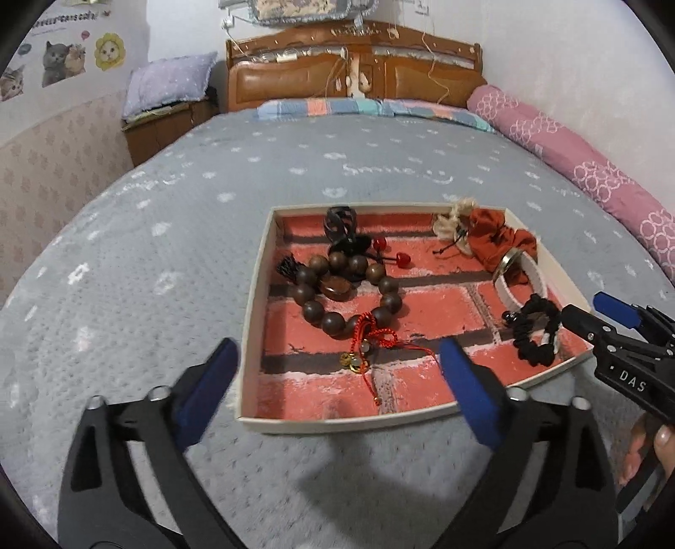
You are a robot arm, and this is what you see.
### For this image, determine the depth of the wooden headboard seen at (355, 72). (Unit: meters)
Roughly 1.304 metres

### I'm wondering how far the black hair clip seen at (340, 224) is from the orange scrunchie seen at (490, 241). (Unit: meters)
Roughly 0.176 metres

### How far apart, point to point, are the wooden headboard seen at (355, 72) and the grey quilted bedspread seen at (169, 254)? (Unit: meters)
Roughly 1.621 metres

